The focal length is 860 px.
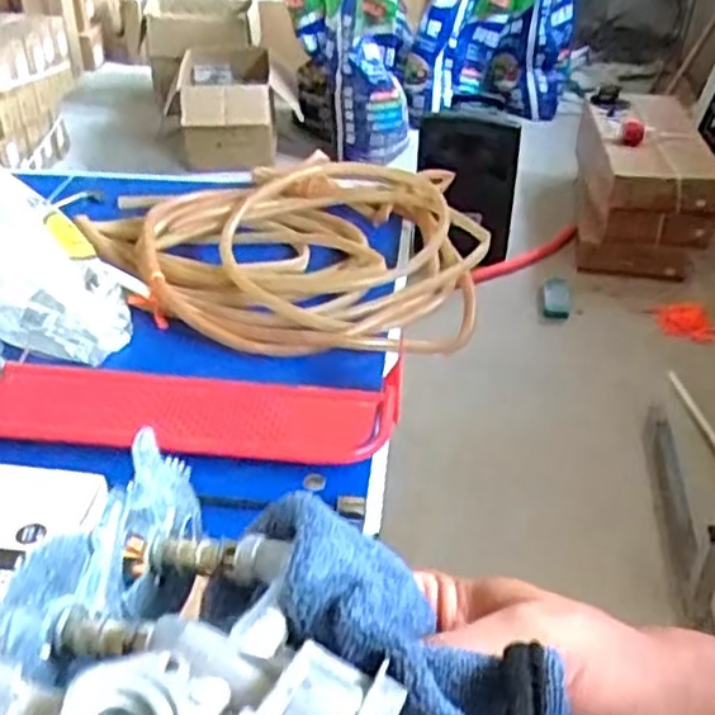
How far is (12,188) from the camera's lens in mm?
1511

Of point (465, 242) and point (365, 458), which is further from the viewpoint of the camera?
point (465, 242)

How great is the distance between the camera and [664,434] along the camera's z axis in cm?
236.4

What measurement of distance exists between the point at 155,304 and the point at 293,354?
28.4cm

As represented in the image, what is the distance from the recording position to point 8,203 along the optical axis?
1465 mm

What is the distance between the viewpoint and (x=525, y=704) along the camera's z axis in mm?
181

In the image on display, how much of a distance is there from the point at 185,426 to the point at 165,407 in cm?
4.5

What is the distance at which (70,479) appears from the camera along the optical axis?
95.0 cm

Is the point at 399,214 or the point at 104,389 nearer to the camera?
the point at 104,389

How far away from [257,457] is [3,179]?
758 mm

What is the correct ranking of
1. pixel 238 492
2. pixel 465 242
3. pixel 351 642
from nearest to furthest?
pixel 351 642 < pixel 238 492 < pixel 465 242

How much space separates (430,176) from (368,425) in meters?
0.788

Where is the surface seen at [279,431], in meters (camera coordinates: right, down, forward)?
(-0.101, 0.096, 1.123)

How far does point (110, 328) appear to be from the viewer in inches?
56.37

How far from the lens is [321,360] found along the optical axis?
1375 mm

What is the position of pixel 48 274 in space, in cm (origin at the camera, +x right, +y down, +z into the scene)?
(-49.3, -13.3, 140.6)

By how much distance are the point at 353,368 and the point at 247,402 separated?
0.841ft

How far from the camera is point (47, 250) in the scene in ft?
4.774

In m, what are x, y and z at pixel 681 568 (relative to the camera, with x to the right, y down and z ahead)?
(0.783, 0.511, 2.052)

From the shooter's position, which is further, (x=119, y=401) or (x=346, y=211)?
(x=346, y=211)

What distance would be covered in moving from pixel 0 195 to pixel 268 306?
480 mm

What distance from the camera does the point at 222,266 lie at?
5.087 ft

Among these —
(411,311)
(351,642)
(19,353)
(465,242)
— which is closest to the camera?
(351,642)
